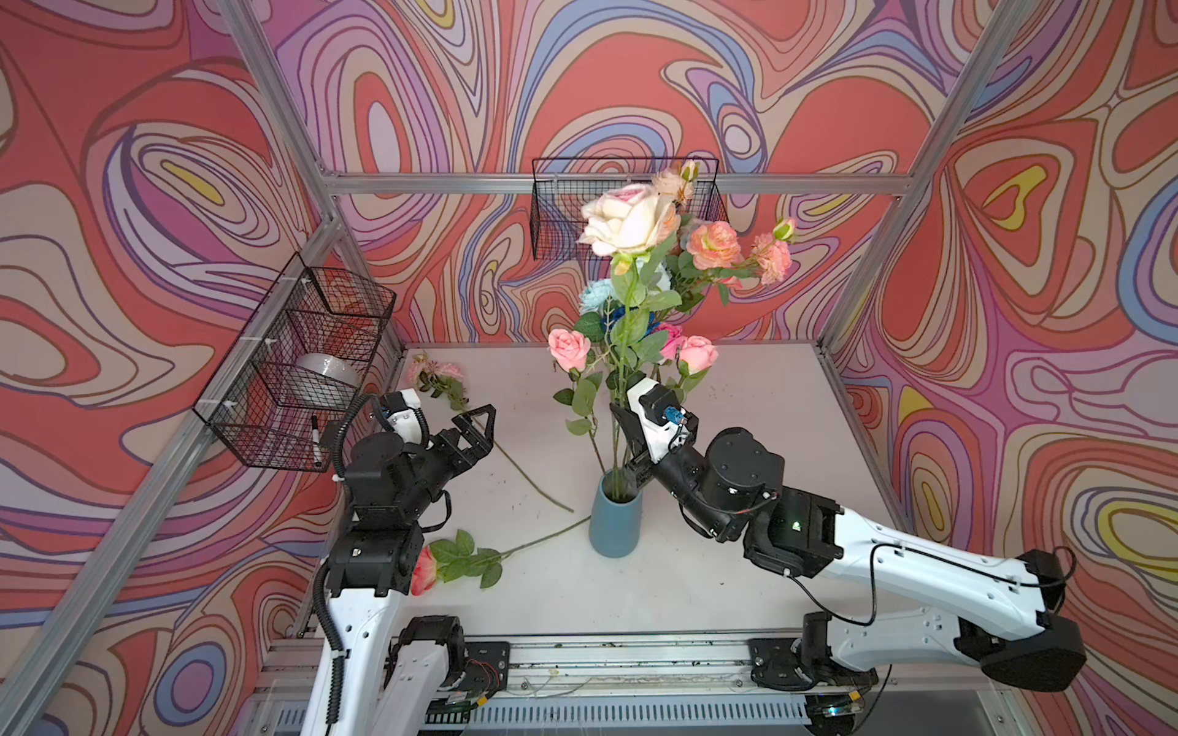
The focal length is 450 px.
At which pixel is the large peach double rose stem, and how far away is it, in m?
(715, 253), 0.667 m
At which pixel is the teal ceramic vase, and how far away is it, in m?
(614, 532), 0.891 m
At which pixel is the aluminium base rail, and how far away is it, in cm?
(664, 686), 73.8 cm
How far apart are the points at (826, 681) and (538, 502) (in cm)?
56.4
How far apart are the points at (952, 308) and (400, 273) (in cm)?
117.8
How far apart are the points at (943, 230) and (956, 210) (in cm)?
3.8
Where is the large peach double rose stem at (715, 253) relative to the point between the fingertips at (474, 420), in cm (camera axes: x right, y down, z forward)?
36.6, -25.0, -3.6
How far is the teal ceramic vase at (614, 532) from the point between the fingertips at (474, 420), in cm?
37.7
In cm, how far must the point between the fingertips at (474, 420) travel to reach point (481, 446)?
10.5
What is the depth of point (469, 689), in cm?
71.6
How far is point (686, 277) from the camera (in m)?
0.75
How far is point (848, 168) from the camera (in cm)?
94.5
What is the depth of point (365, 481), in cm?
48.0
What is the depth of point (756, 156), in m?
0.93
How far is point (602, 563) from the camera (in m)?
0.85
